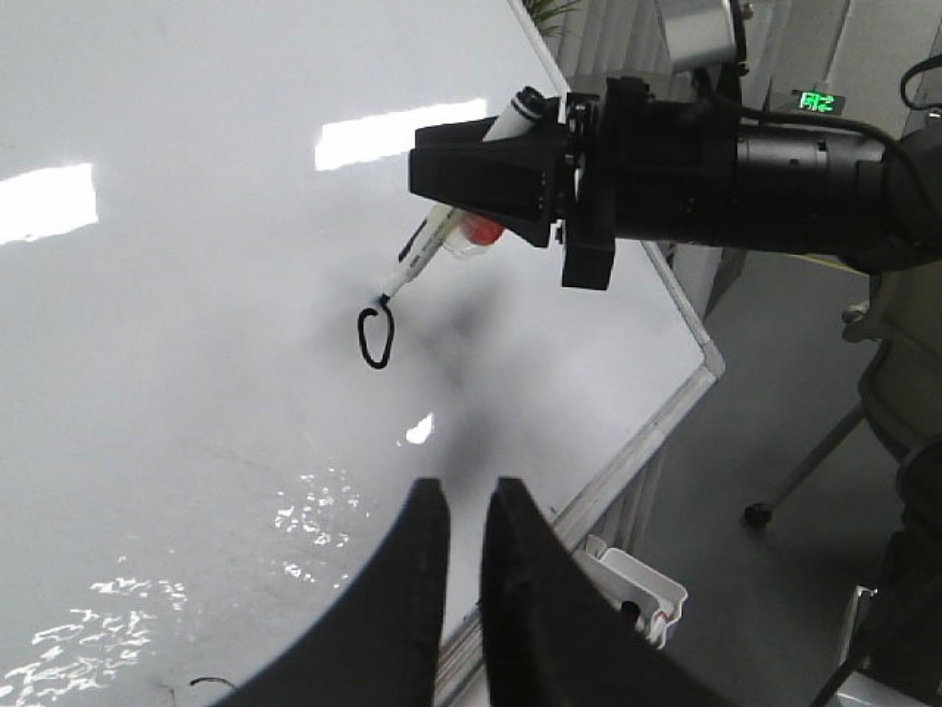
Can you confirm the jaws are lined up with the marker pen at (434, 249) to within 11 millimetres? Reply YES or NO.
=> NO.
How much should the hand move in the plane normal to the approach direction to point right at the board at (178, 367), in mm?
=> Left by 118 millimetres, then down by 51 millimetres.
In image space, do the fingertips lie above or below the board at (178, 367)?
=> Below.
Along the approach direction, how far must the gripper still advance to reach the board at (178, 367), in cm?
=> 18.0 centimetres.
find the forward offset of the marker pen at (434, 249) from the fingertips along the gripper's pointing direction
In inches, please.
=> 10.5 inches.
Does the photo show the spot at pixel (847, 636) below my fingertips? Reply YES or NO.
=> YES.
